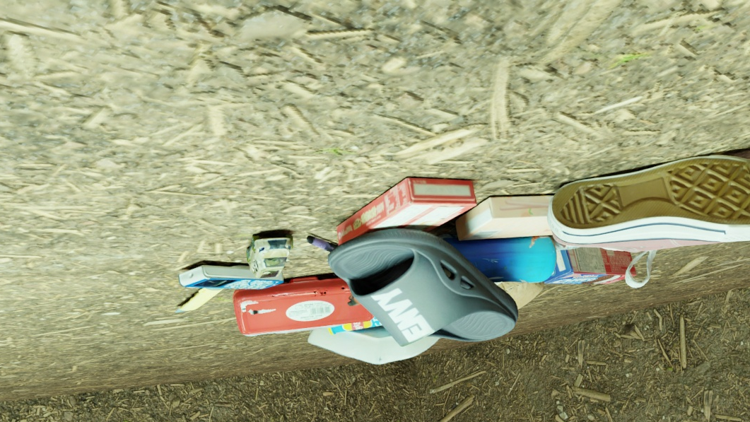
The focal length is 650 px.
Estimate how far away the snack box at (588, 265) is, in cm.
102.9
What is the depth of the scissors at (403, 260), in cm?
84.7
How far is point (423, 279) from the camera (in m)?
0.66
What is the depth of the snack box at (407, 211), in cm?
64.4
